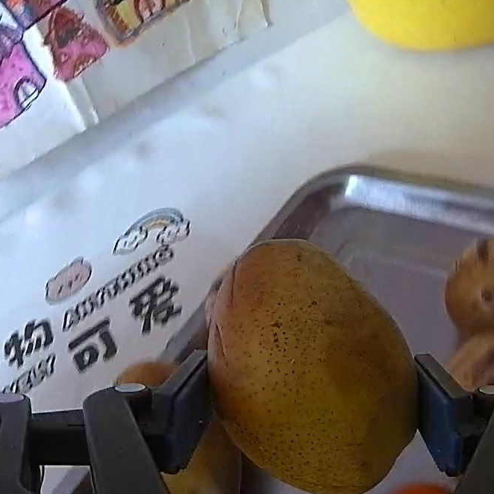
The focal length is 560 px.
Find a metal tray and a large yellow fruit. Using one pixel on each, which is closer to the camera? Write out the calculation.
Metal tray: at (400, 230), depth ~ 30.6 cm
Large yellow fruit: at (308, 365), depth ~ 10.9 cm
Depths: 10.9 < 30.6
Closer to the camera: large yellow fruit
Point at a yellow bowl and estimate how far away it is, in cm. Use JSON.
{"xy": [420, 4], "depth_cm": 36.5}
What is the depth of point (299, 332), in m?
0.113
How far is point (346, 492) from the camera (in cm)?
11.5
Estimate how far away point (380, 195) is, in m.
0.322
